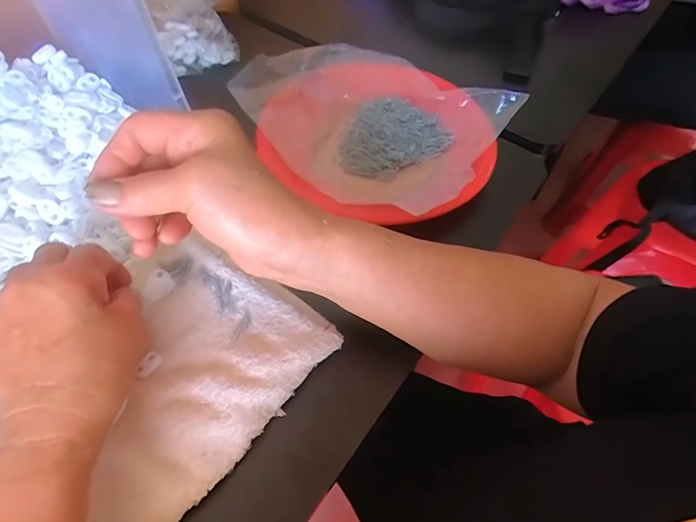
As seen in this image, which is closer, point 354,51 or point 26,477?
point 26,477

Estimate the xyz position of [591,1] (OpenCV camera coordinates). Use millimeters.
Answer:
(360, -382, 637)

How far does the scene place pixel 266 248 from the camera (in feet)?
0.780

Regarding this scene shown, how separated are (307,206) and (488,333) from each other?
0.147 metres

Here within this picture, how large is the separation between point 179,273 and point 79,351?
0.122m

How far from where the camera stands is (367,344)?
12.51 inches

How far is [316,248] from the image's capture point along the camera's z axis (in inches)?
9.64

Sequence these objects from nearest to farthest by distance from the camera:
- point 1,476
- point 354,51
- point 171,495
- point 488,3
point 1,476 → point 171,495 → point 354,51 → point 488,3

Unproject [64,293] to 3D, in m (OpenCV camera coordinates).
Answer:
(-0.147, 0.017, 0.225)

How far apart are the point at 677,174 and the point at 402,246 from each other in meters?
0.795

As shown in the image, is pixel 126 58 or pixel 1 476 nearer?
pixel 1 476

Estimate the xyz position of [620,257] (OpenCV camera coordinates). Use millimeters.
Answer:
(507, -6, 803)

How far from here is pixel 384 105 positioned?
472mm

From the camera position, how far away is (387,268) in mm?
265

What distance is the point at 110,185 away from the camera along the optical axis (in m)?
0.235

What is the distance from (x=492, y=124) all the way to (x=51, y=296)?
1.341ft

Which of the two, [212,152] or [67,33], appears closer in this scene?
[212,152]

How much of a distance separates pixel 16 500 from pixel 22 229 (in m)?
0.228

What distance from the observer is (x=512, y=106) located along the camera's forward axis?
1.436 feet

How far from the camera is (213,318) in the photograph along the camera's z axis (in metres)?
0.320

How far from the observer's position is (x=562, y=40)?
677 millimetres

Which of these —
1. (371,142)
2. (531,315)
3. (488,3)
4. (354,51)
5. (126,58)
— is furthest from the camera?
(488,3)

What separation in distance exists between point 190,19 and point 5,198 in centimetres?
30.3
